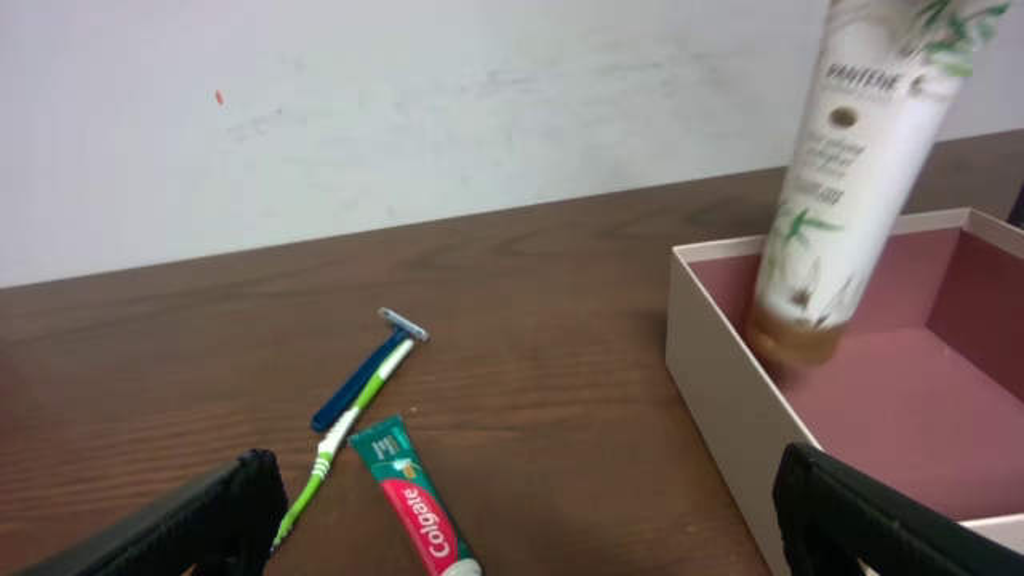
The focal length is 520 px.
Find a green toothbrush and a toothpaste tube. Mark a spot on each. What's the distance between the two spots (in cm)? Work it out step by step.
Green toothbrush: at (332, 440), depth ≈ 32.1 cm
Toothpaste tube: at (381, 445), depth ≈ 31.3 cm
Gap in the image plane ≈ 3.3 cm
Depth gap = 32.1 - 31.3 = 0.8 cm
Straight-line distance = sqrt(gap in the image plane^2 + depth gap^2) = sqrt(3.3^2 + 0.8^2) = 3.4 cm
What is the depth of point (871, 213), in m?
0.220
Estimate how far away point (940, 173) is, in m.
0.584
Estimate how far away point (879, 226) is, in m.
0.224
